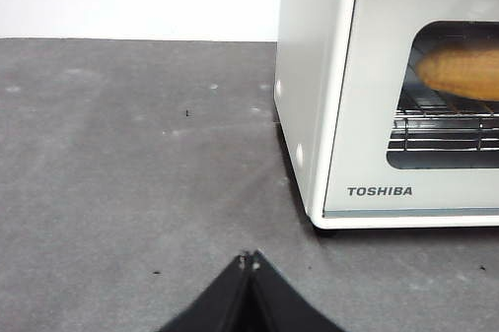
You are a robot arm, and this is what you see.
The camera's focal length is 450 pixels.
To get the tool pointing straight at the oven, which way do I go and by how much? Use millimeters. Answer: 99 millimetres to the right, 40 millimetres up
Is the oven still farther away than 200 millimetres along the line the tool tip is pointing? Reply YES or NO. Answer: NO
